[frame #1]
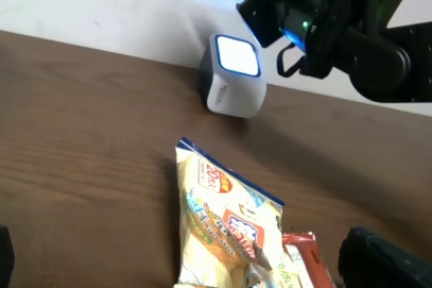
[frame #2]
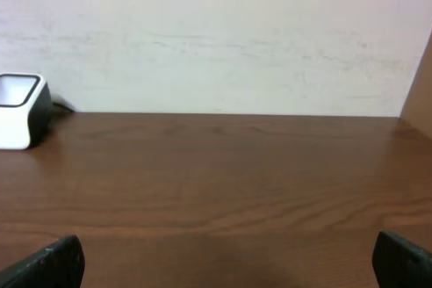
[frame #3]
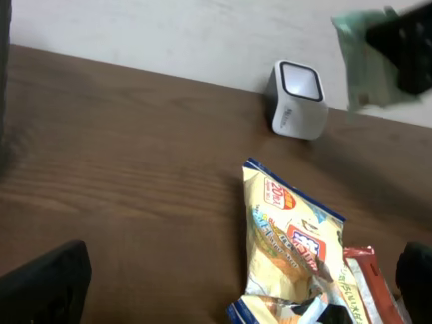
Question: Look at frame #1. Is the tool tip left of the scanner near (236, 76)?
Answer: yes

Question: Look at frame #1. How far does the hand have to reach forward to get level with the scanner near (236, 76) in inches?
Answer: 16.1

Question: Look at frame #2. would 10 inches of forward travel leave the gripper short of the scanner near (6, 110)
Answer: yes

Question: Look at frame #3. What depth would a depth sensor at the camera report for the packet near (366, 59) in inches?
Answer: 13.7

